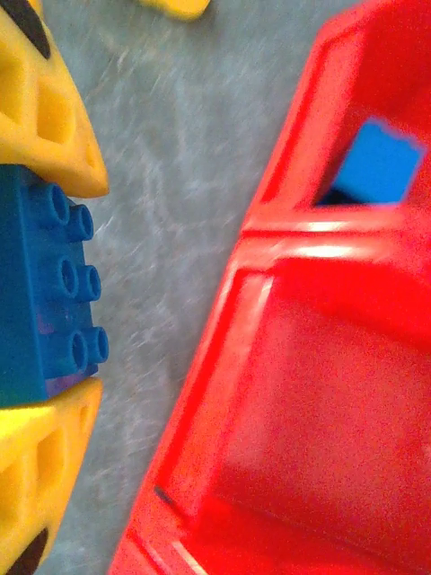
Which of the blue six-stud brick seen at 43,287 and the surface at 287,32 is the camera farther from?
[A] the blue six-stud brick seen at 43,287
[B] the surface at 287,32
[B] the surface at 287,32
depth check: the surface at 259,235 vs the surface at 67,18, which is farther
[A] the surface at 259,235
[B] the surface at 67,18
[B] the surface at 67,18
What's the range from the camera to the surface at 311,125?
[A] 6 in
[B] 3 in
[A] 6 in
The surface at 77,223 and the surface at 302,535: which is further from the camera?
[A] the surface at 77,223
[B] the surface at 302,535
[B] the surface at 302,535
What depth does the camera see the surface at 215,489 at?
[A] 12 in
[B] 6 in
[B] 6 in
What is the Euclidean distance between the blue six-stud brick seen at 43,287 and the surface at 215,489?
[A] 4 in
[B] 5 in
[B] 5 in
